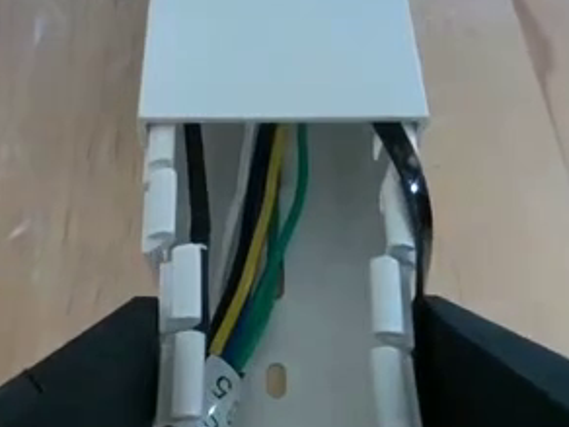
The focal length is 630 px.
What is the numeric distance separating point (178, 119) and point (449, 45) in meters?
0.111

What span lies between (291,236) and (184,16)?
0.183 feet

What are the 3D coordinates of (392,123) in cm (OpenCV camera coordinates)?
(1.8, -1.5, 10.9)

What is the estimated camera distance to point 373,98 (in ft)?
0.358

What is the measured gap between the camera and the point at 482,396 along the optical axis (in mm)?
85

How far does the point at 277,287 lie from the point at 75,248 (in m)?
0.050

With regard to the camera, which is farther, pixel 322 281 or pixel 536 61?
pixel 536 61

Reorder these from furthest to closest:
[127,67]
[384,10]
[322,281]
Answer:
1. [127,67]
2. [322,281]
3. [384,10]

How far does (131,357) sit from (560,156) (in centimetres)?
13.2

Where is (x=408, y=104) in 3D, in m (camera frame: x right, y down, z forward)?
(0.020, -0.018, 0.109)

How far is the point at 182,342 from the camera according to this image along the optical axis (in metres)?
0.095

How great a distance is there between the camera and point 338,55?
4.50 inches

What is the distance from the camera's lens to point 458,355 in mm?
90

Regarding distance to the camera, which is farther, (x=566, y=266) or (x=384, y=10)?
(x=566, y=266)

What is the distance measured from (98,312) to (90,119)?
2.20 inches

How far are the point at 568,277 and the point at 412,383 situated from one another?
7.7cm

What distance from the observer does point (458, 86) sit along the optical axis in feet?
0.598

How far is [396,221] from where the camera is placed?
101 mm

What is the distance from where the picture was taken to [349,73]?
0.112 m

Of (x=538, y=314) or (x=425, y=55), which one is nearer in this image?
(x=538, y=314)

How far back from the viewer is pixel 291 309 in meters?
0.143

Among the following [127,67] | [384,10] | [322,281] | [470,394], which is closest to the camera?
[470,394]

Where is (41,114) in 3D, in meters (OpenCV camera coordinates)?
(-0.067, -0.027, 0.167)
